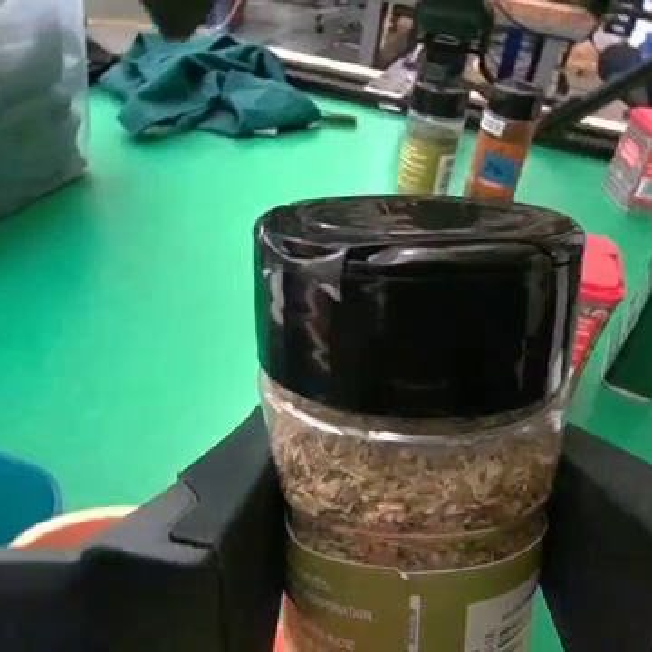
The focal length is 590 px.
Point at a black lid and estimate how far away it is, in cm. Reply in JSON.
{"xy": [419, 287], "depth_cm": 6.3}
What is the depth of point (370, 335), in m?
0.066
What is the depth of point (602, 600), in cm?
7.2
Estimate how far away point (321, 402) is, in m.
0.070
